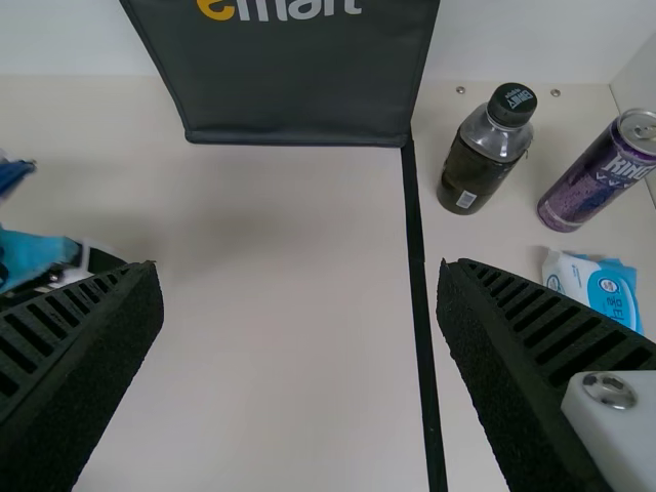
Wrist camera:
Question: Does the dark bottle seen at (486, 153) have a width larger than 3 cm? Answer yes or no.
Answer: yes

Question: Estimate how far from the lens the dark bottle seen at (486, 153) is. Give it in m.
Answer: About 0.398 m from the camera.

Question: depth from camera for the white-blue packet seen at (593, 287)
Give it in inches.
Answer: 15.9 in, roughly.

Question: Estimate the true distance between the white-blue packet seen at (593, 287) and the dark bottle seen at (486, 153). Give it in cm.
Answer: Around 17.5 cm, point to point.

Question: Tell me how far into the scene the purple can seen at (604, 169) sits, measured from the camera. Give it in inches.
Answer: About 15.4 in from the camera.

